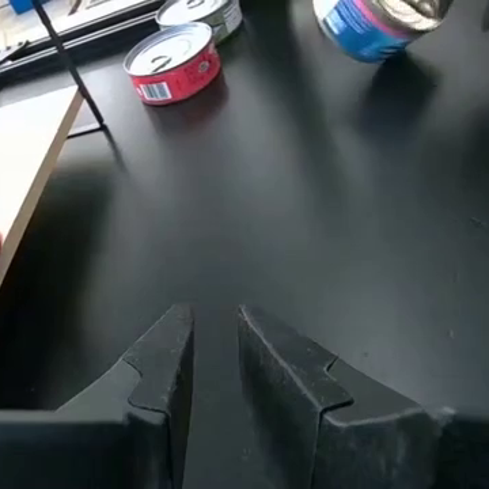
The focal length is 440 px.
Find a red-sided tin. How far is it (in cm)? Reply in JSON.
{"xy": [175, 67], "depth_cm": 37.6}
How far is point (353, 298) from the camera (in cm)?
21.4
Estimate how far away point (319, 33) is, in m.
0.389
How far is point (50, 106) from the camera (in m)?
0.383
